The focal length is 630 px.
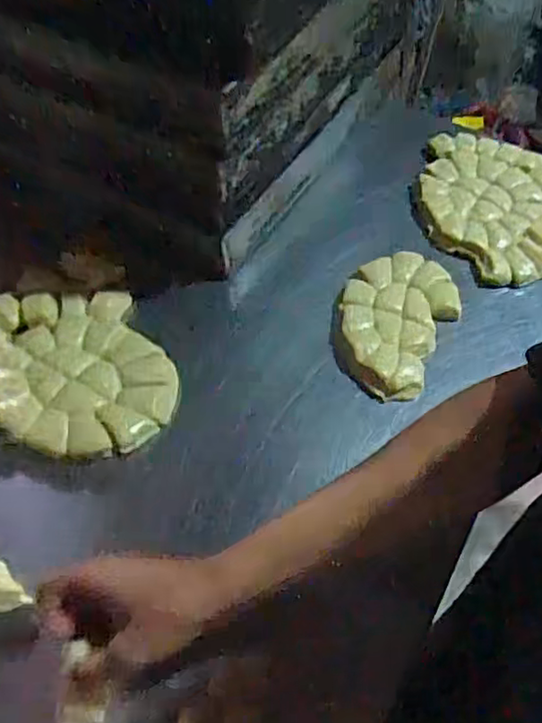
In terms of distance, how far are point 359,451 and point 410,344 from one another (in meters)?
0.128

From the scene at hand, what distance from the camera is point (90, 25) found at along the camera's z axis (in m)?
0.605

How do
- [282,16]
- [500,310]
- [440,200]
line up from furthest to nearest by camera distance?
[440,200], [500,310], [282,16]

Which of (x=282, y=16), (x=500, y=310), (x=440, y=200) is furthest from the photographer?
(x=440, y=200)

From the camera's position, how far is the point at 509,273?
2.253 ft

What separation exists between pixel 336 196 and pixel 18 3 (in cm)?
35.6

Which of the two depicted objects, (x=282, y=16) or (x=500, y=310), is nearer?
(x=282, y=16)

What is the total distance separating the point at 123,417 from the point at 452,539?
322 millimetres

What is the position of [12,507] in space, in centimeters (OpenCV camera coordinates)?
(-22.2, 13.8, 60.2)

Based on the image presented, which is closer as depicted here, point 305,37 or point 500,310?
point 305,37

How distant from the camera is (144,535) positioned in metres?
0.590

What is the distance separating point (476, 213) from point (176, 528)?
48.4cm

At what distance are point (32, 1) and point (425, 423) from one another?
0.480 m

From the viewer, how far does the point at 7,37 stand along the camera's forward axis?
26.11 inches

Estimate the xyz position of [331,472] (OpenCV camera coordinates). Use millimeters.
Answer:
(63, 110, 586)

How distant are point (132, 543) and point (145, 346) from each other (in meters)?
0.189

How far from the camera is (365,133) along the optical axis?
0.822 m

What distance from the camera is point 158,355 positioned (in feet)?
2.103

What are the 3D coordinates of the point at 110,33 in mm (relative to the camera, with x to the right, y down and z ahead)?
(-123, -266, 607)

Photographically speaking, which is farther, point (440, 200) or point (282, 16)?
point (440, 200)

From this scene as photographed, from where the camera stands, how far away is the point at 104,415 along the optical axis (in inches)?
23.85

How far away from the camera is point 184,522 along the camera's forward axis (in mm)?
592

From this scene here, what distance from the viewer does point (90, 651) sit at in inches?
16.81
